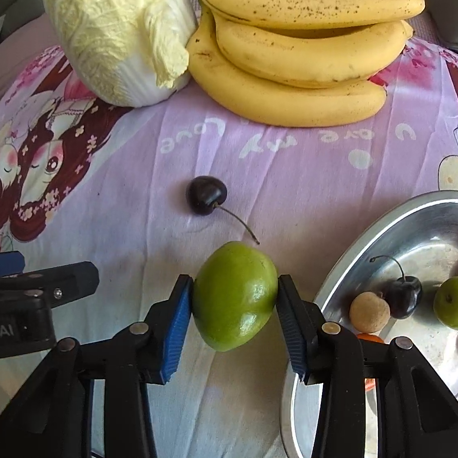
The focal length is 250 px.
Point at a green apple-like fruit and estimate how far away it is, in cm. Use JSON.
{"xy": [234, 287], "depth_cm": 10.0}
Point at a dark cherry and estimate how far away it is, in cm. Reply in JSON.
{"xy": [402, 294], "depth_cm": 11.9}
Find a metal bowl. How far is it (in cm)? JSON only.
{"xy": [439, 234], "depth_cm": 13.3}
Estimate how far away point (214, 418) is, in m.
0.13
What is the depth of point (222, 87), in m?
0.17
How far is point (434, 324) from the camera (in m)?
0.12
